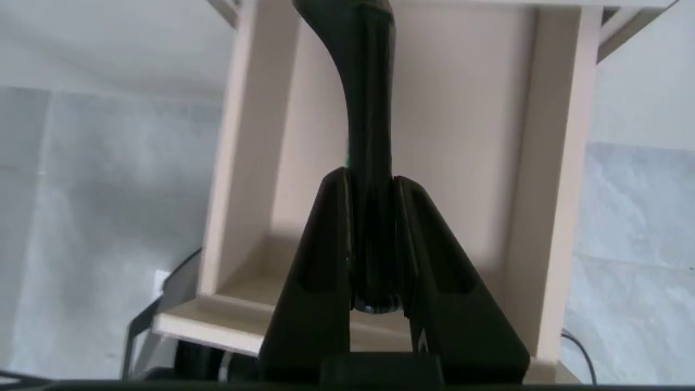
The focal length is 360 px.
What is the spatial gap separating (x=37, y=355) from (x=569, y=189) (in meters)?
1.443

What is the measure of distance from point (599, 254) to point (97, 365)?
1390 millimetres

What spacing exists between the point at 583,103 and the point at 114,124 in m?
1.164

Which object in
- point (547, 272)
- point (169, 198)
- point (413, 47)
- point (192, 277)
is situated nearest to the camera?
point (547, 272)

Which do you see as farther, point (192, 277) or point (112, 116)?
point (112, 116)

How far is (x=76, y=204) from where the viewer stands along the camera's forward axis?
105.3 cm

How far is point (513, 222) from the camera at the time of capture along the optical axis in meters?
0.477

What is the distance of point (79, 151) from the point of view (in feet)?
3.463

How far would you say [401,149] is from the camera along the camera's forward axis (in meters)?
0.514

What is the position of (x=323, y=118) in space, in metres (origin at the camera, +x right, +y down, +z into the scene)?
(-0.034, -0.106, 0.506)

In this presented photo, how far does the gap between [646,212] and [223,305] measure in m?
0.912

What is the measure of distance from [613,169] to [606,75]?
0.456 meters

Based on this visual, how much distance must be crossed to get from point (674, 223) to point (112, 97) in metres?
1.491

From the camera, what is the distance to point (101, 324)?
3.407ft

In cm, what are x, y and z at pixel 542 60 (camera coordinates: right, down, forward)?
(24.8, -17.0, 45.1)

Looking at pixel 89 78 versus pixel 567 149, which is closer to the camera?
pixel 567 149

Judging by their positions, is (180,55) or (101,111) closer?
(180,55)

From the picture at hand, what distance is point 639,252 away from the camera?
31.65 inches

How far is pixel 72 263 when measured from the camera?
1.053 metres

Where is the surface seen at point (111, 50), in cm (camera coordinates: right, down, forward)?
(-39.6, -24.0, 59.2)

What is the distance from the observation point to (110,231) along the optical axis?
3.408 feet

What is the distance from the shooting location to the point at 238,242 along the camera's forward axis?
1.379 ft

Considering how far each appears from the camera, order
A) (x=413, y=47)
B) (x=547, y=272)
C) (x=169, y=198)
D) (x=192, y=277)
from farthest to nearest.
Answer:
(x=169, y=198), (x=192, y=277), (x=413, y=47), (x=547, y=272)
